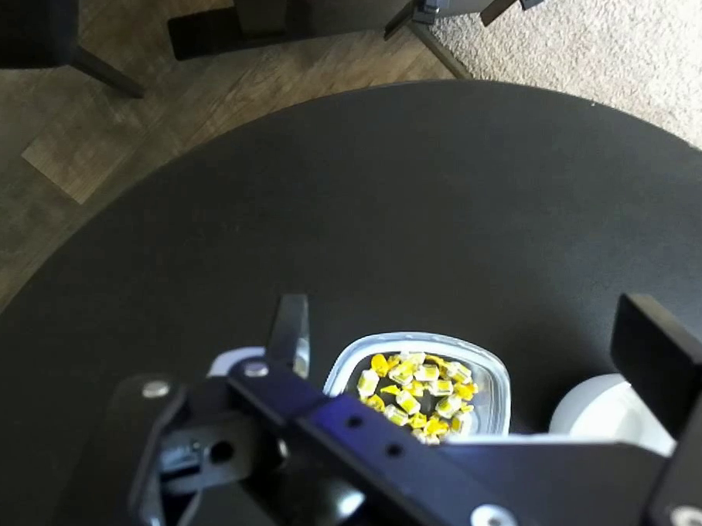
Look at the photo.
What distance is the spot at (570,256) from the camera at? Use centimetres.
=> Roughly 58.0 cm.
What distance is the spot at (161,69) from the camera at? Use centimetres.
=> Roughly 126.1 cm.
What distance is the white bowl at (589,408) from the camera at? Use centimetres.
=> Roughly 55.7 cm.
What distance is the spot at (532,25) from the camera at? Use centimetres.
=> Roughly 124.1 cm.
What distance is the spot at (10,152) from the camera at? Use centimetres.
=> Roughly 125.2 cm.
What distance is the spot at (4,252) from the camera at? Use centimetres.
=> Roughly 127.9 cm.
